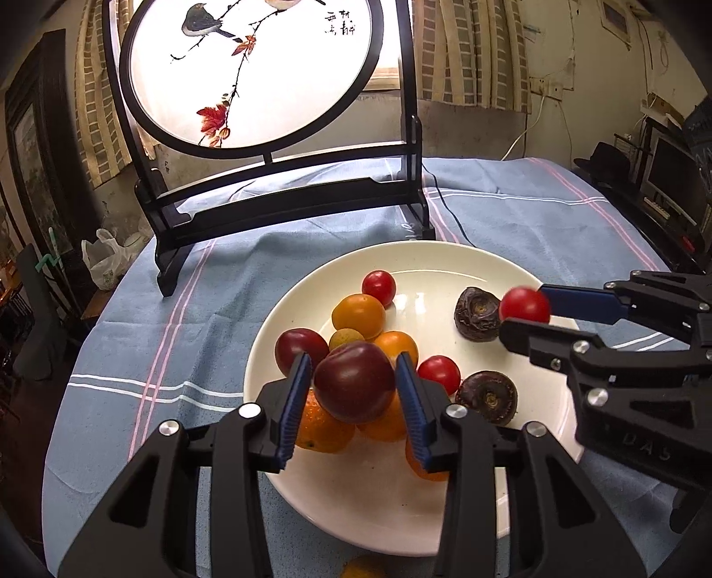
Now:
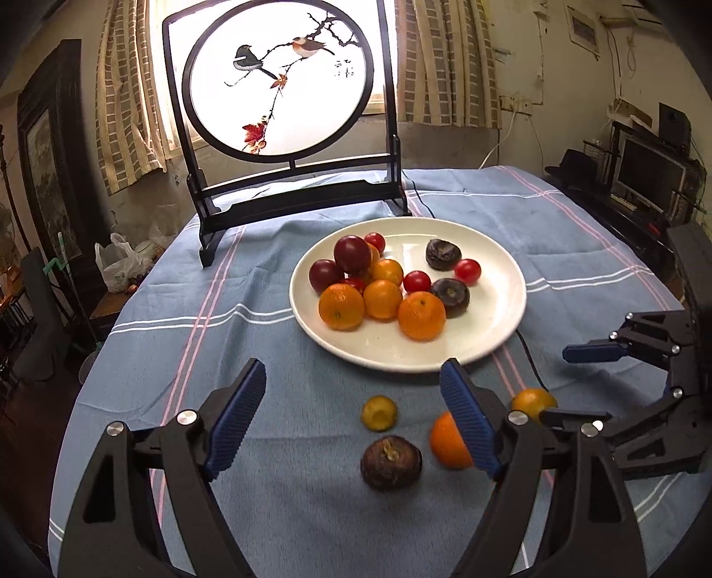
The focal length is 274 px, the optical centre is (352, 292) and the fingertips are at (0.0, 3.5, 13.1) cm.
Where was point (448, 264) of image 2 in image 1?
[485, 334]
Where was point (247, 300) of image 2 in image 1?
[199, 370]
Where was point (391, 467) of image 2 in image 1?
out of view
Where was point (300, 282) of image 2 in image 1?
[263, 362]
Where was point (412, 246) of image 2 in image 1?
[434, 288]
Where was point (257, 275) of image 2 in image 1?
[215, 327]
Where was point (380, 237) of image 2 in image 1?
[388, 278]
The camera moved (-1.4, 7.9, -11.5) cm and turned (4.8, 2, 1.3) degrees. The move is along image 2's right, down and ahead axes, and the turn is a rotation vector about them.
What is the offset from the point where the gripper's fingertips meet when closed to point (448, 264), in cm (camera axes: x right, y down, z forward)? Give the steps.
Match in image 1: (485, 334)
Lens distortion: small
Without the rotation = (485, 334) rotated by (-4.8, -2, -1.3) degrees = (477, 354)
Shift in y = 354 − 264 = 90 px
Pixels from centre = 354 − 292 = 62 px
Depth = (focal length × move down − pixels from centre × move ahead) ÷ shift = (274 × 7.9 − 62 × (-11.5)) ÷ 90 = (2164.6 − (-713)) ÷ 90 = 2877.6 ÷ 90 = 32.0 cm
Right of the camera ≈ 11.7 cm
Down from the camera ≈ -3.4 cm
From the fingertips = (right, down, depth) − fingertips = (11.7, -3.4, 32.0) − (0.0, 3.5, 13.1) = (11.7, -6.9, 18.9) cm
Between the fingers? no
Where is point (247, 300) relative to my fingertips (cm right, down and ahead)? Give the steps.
Match in image 1: (199, 370)
Lens distortion: too large to triangulate
Depth by eye ≈ 30.7 cm
Right of the camera ≈ -12.4 cm
Down from the camera ≈ 1.0 cm
From the fingertips = (right, down, depth) − fingertips = (-12.4, 1.0, 30.7) − (0.0, 3.5, 13.1) = (-12.4, -2.5, 17.6) cm
Between the fingers? no
